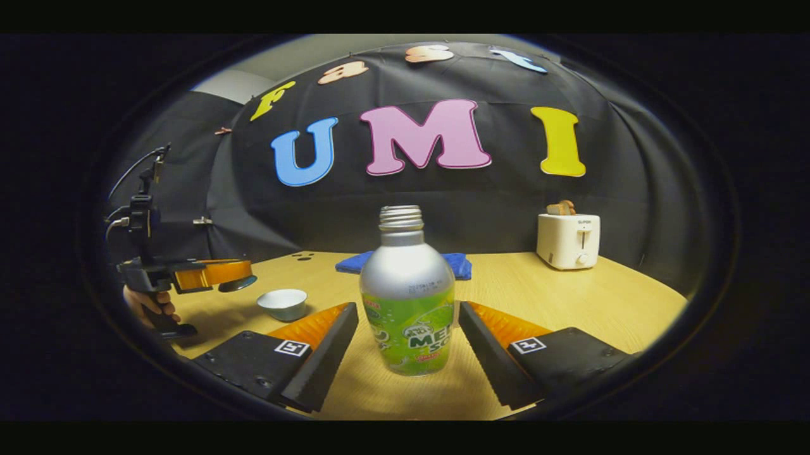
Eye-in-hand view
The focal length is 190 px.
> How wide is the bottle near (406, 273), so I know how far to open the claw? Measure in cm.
Looks like 6.3 centimetres.
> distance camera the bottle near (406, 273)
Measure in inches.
Estimated at 4.5 inches.
